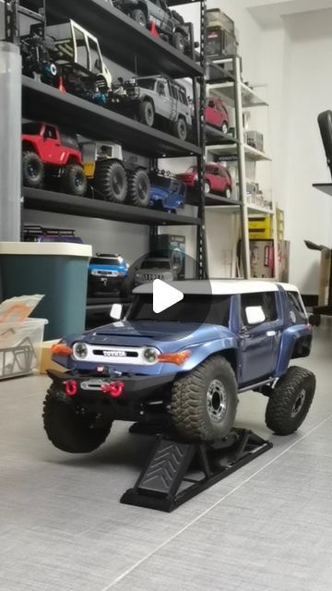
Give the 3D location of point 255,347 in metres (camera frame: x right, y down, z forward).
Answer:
(0.23, 0.14, 1.54)

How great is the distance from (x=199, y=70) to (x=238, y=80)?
48.4 inches

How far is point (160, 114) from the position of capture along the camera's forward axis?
4.11 m

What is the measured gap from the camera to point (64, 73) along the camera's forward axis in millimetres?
3236

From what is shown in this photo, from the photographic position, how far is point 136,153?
4.68 meters

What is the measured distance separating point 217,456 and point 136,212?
2497 mm

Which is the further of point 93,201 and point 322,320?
point 322,320

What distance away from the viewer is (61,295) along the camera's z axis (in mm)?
2746

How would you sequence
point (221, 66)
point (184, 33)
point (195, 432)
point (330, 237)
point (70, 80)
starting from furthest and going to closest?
point (330, 237), point (221, 66), point (184, 33), point (70, 80), point (195, 432)

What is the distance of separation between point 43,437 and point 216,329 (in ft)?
2.03

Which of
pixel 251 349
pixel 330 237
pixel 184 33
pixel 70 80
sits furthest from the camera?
pixel 330 237

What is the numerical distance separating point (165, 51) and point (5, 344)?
2.51 meters

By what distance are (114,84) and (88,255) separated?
1.51m

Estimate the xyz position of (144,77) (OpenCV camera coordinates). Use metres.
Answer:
(-0.16, -1.60, 4.30)

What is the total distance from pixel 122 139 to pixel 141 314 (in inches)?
112

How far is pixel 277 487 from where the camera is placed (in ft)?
4.27

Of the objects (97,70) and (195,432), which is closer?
(195,432)

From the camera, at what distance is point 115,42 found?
13.1ft

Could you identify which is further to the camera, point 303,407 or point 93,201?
point 93,201

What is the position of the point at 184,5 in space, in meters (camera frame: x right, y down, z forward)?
(0.17, -2.59, 5.25)

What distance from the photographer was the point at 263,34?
24.0ft

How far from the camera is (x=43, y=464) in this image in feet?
4.68

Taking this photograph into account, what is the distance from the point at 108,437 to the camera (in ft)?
5.46
